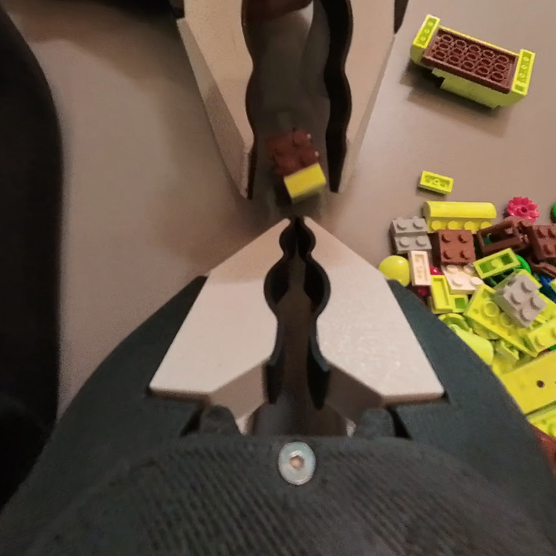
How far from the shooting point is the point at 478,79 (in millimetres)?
146

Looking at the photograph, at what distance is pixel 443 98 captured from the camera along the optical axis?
0.163 meters

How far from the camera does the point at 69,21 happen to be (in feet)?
0.609

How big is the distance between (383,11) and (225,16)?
5.8cm

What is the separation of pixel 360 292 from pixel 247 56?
8.8 centimetres

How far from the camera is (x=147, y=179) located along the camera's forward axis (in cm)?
16.6

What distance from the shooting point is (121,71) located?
178mm

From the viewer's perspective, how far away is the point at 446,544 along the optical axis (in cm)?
4.5

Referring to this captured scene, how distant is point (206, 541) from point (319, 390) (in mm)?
39

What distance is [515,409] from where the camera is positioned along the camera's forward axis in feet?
0.202

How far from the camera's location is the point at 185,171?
165 millimetres

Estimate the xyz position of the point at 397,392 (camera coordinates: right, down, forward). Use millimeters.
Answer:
(25, 23, 65)

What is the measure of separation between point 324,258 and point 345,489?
6.5 centimetres

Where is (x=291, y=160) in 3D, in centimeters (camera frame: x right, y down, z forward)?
(0.7, -5.4, 13.5)

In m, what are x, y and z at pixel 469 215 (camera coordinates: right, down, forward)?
(0.093, -0.031, 0.143)

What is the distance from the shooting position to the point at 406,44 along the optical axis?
0.559ft
